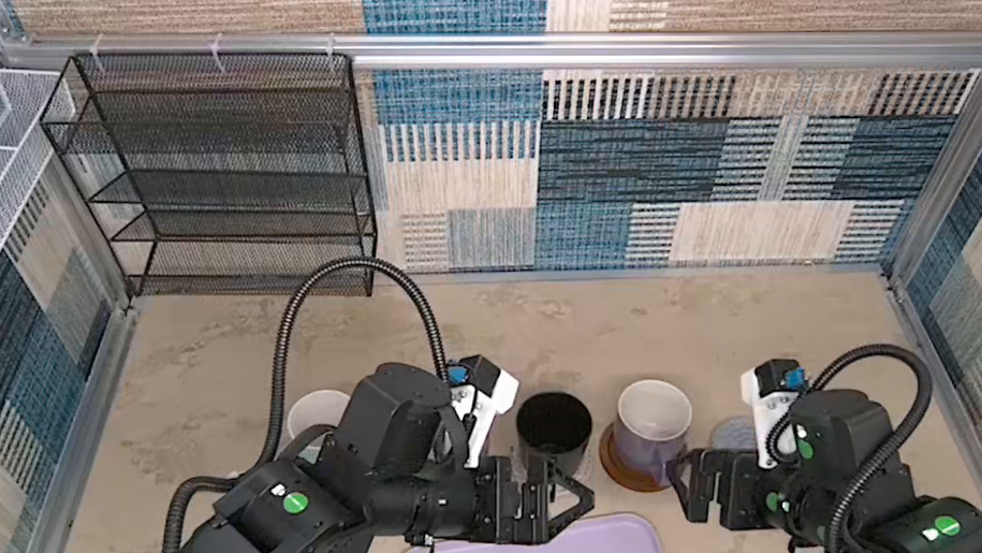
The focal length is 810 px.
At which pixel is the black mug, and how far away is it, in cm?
(545, 415), 94.2 cm
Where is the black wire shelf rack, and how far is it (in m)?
(206, 173), 1.114 m
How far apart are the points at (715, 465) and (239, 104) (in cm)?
73.5
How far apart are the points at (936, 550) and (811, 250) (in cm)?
79.5
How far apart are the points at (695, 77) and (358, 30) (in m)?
0.422
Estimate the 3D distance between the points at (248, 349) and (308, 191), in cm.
23.9
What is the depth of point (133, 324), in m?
1.200
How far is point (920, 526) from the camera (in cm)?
54.7
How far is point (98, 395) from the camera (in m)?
1.146
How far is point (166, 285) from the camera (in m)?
1.244
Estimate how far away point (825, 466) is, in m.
0.601
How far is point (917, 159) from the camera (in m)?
1.124
